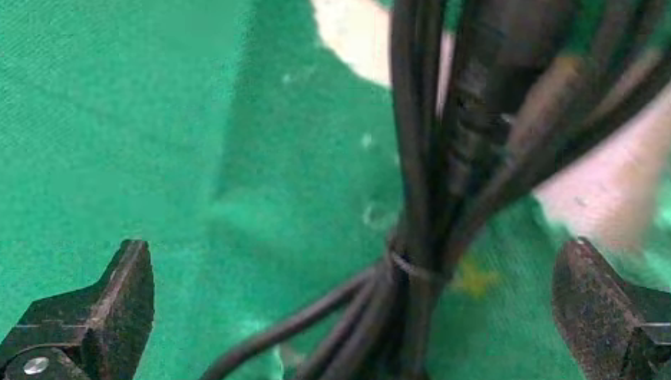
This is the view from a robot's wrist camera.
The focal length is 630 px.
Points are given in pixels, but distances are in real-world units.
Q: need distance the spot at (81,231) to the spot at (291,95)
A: 100 mm
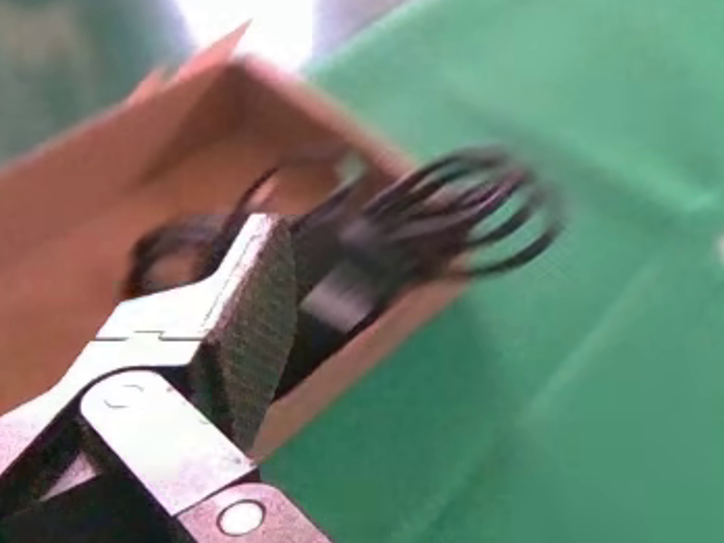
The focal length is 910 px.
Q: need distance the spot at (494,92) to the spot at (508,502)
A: 276 mm
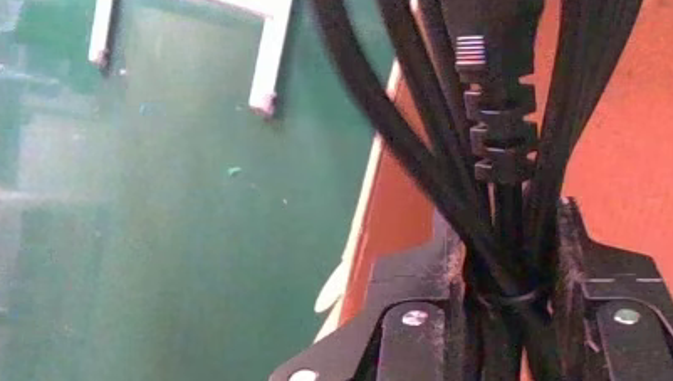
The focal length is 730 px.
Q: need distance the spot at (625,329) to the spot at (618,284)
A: 16 mm
